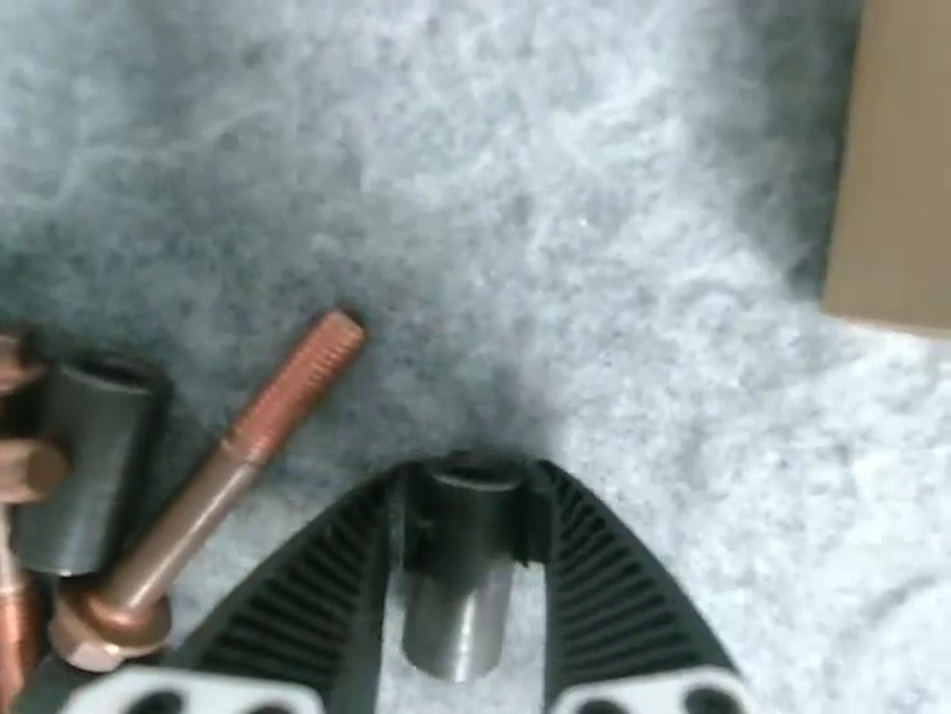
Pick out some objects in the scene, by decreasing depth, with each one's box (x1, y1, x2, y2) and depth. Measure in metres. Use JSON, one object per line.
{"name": "copper bolt", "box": [0, 506, 42, 714], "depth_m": 0.121}
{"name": "copper bolt", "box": [49, 311, 366, 671], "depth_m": 0.113}
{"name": "copper bolt", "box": [0, 327, 45, 396], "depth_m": 0.107}
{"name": "copper bolt", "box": [0, 439, 70, 504], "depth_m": 0.098}
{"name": "brown cardboard box", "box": [823, 0, 951, 336], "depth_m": 0.088}

